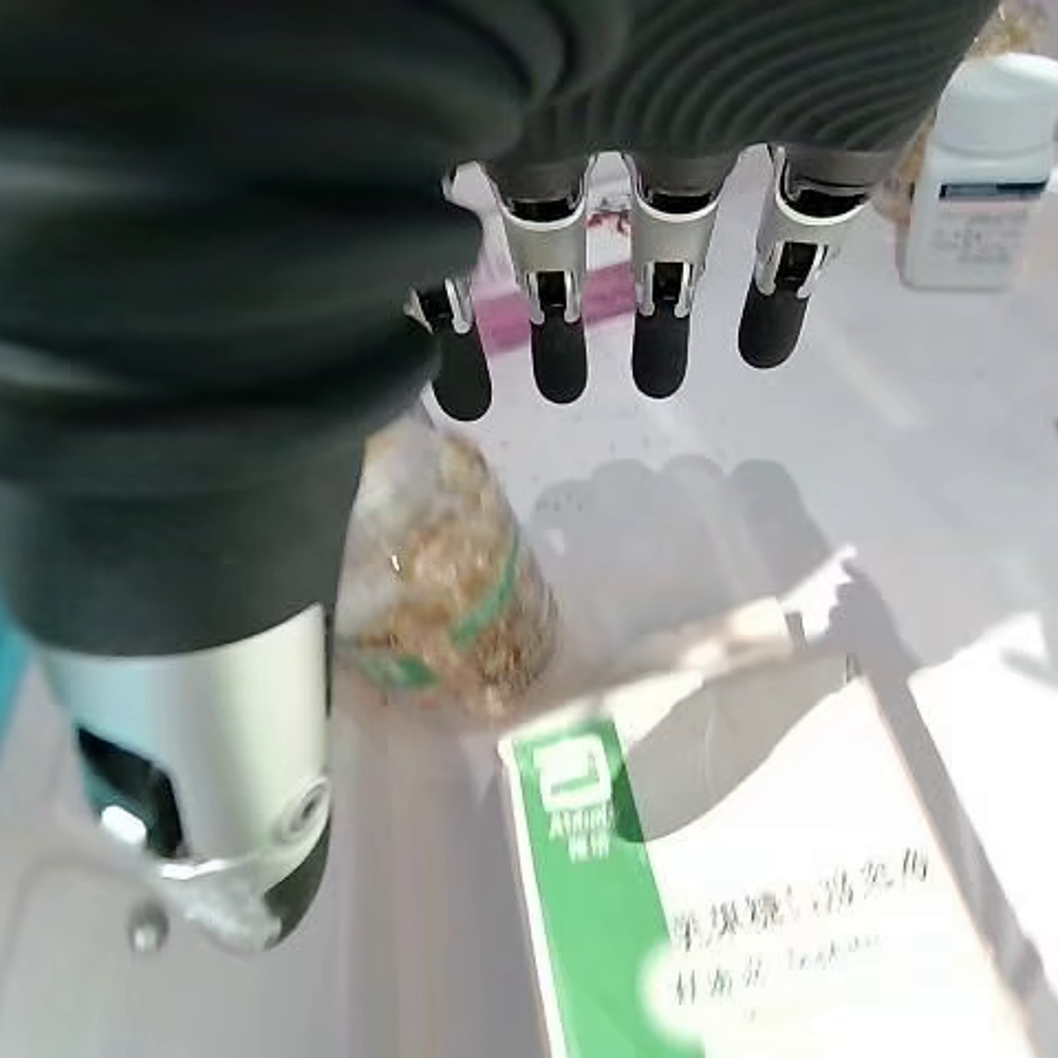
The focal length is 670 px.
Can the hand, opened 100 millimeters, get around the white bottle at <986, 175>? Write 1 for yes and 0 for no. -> 1
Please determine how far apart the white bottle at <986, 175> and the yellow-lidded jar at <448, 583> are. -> ~227 millimeters
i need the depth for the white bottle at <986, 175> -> ~233 millimeters
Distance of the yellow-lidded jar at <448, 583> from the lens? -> ~156 millimeters
